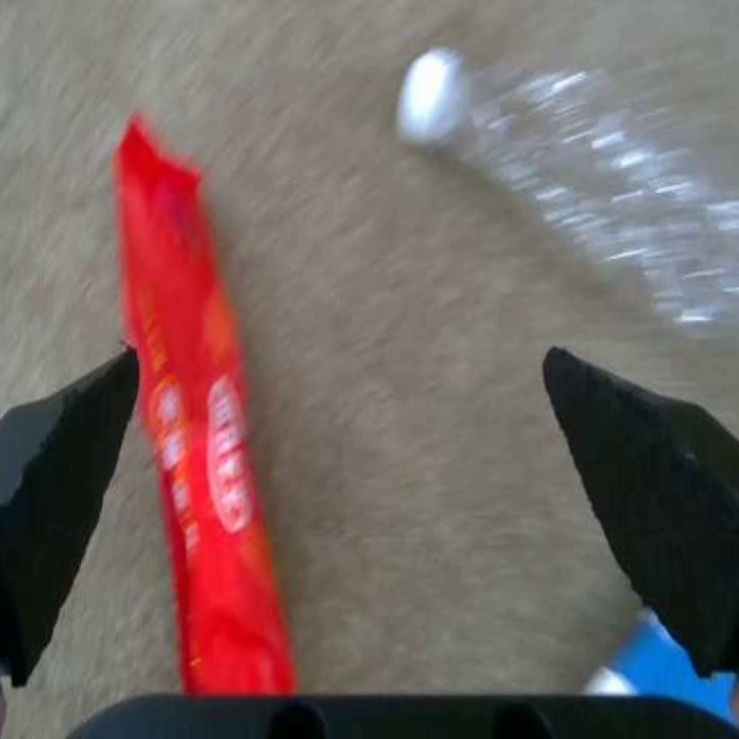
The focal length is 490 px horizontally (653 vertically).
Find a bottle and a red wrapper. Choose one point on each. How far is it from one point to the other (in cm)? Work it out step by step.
Bottle: pixel (629, 198), depth ≈ 23.6 cm
Red wrapper: pixel (181, 332), depth ≈ 19.8 cm
Offset in the image plane ≈ 21.3 cm
Depth offset = 23.6 - 19.8 = 3.8 cm
Distance = √(offset in the image plane² + depth offset²) = √(21.3² + 3.8²) = 21.6 cm
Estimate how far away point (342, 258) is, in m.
0.243
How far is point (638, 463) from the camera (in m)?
0.092
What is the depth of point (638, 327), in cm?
23.1
